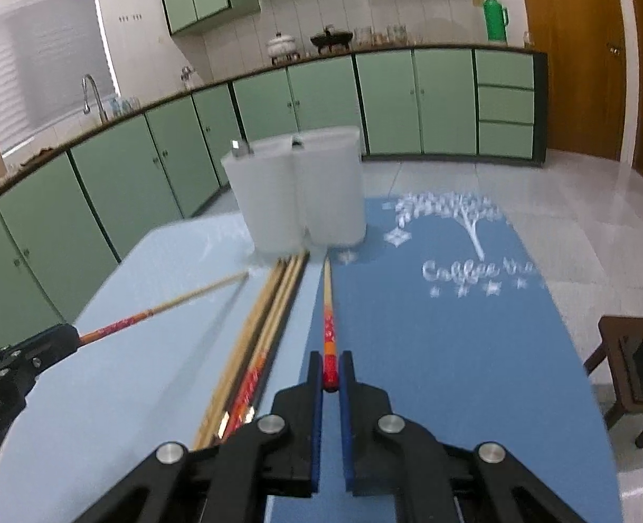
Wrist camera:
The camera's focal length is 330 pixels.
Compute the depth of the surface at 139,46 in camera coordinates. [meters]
1.78 m
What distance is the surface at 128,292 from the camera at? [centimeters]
39 cm
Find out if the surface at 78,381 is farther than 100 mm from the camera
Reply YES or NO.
YES
